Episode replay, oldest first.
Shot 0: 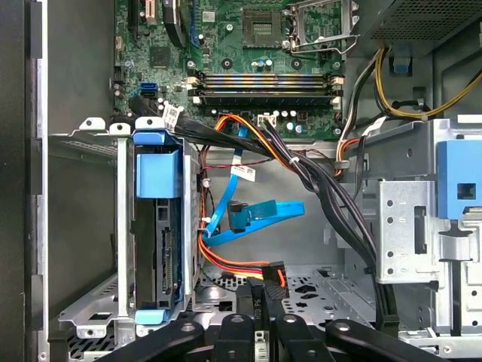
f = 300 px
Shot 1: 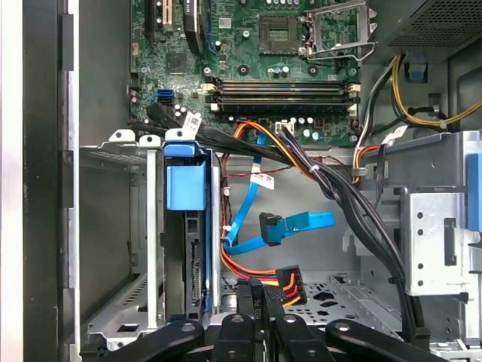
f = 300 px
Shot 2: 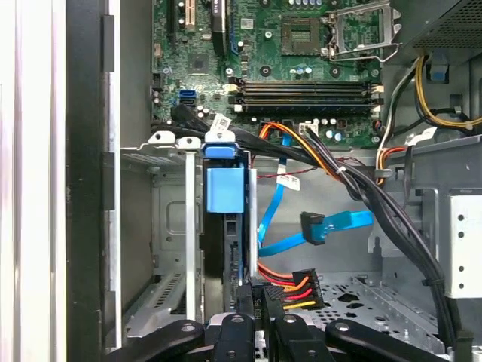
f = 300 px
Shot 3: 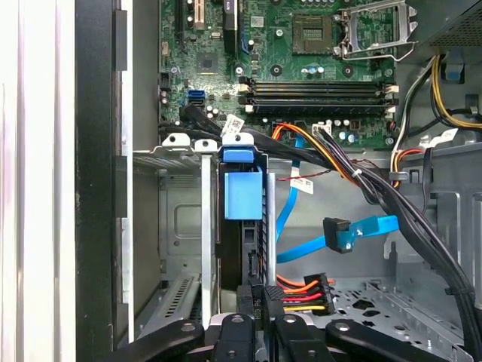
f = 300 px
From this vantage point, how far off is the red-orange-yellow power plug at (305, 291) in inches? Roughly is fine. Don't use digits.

Seven inches

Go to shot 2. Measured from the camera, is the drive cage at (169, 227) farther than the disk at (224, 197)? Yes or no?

Yes

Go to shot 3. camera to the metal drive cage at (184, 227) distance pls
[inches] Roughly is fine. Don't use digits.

Thirteen inches

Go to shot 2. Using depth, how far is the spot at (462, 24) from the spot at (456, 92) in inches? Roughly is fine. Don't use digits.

Four inches

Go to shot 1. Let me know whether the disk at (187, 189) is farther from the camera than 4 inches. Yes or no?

Yes

